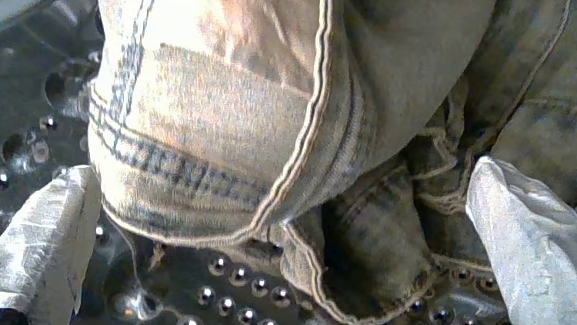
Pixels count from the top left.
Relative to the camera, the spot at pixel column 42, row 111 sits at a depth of 23.4 centimeters.
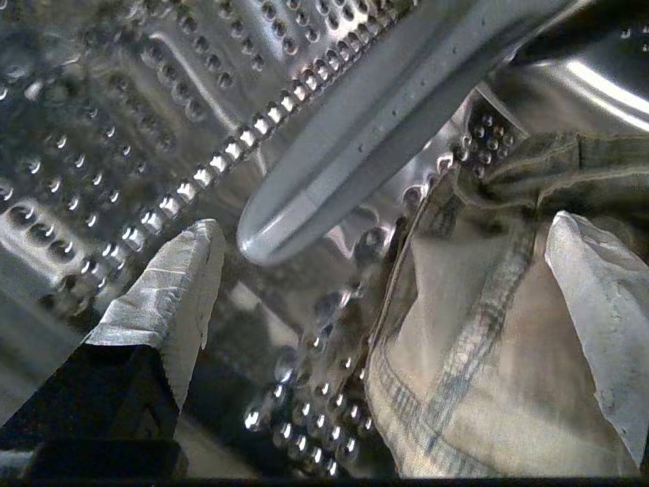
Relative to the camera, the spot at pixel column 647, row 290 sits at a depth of 8.0 centimeters.
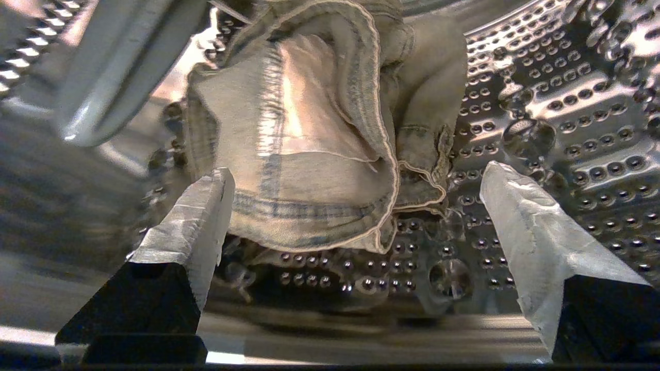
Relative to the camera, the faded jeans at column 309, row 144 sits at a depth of 18.5 centimeters.
